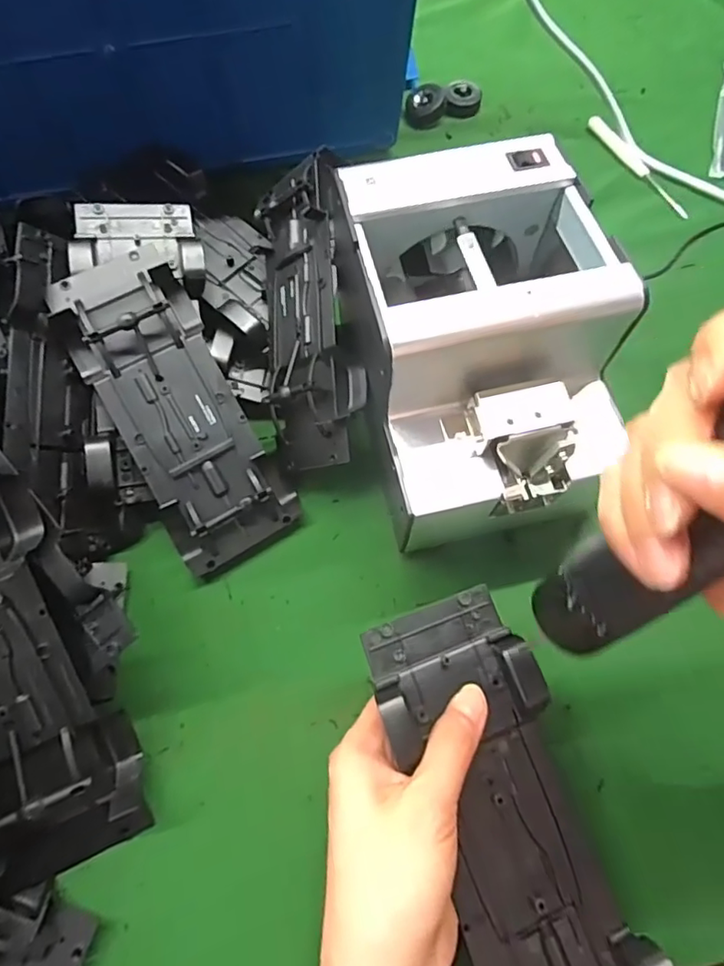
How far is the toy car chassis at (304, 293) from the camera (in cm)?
34.4
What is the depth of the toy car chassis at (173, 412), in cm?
34.0
